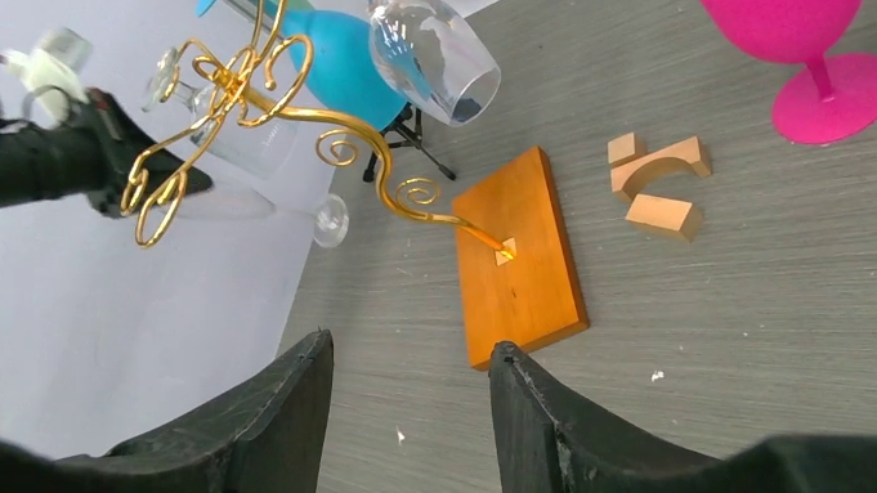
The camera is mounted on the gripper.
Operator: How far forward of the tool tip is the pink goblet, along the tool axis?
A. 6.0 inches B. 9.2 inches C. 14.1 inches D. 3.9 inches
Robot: B. 9.2 inches
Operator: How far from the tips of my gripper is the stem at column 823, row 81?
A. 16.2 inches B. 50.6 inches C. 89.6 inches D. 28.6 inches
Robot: A. 16.2 inches
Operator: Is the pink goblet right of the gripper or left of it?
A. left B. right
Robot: B. right
